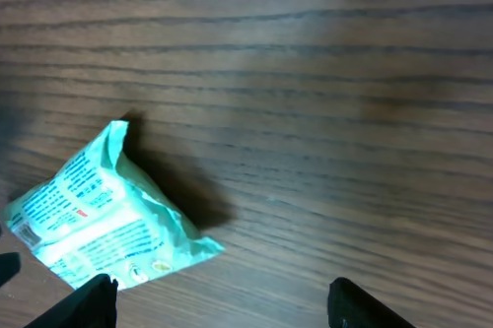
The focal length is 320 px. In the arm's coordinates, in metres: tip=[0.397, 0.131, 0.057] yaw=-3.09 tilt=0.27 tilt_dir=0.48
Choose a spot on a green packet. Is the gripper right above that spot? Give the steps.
Green packet: pixel (99, 225)
Spot straight below the gripper: (264, 184)
Offset right in the image: about -0.076 m
Offset up in the image: about -0.023 m
Image right, in the arm's axes = (cos(yaw), sin(yaw)) = (cos(-3.09), sin(-3.09)) = (-0.999, -0.052)
Image up, in the arm's axes = (-sin(yaw), cos(yaw)) = (0.052, -0.999)
Move = offset right * image right + offset up * image up = -0.076 * (-0.999, -0.052) + (-0.023) * (0.052, -0.999) = (0.075, 0.027) m
Goal = tip + move = (0.397, 0.131) + (0.075, 0.027) = (0.472, 0.158) m
Distance to move = sqrt(0.075^2 + 0.027^2) = 0.080 m
Lined up (within 0.02 m)? 0.080 >= 0.02, so no
